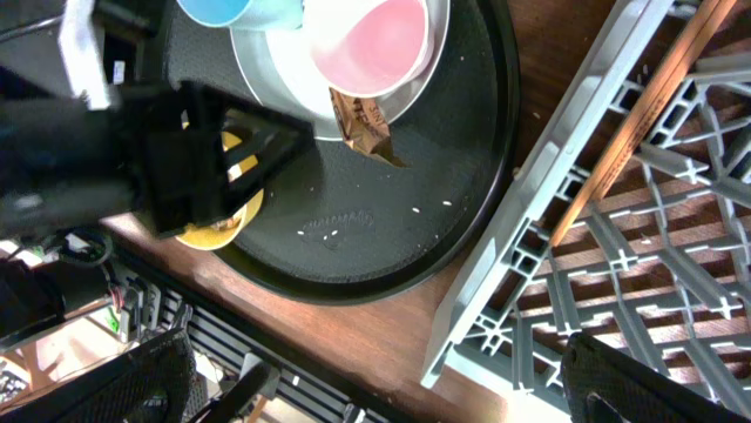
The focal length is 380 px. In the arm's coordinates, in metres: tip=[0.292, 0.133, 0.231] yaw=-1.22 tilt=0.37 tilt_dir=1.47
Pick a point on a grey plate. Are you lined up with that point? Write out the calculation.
Grey plate: at (285, 81)
Going straight down, the gripper lands at: (468, 180)
Error right in the picture ~ -0.166 m
Error up in the picture ~ 0.079 m
Picture right, in the arm's axes = (cos(yaw), sin(yaw)) = (cos(-1.22), sin(-1.22)) = (0.344, -0.939)
Picture up, in the arm's axes = (-sin(yaw), cos(yaw)) = (0.939, 0.344)
Move = error right * picture right + error up * picture up = -0.166 * (0.344, -0.939) + 0.079 * (0.939, 0.344) = (0.017, 0.183) m
Target = tip + move = (0.292, 0.133) + (0.017, 0.183) = (0.309, 0.316) m
Distance to move = sqrt(0.017**2 + 0.183**2) = 0.184 m
Lined up (within 0.02 m)? 0.184 >= 0.02, so no
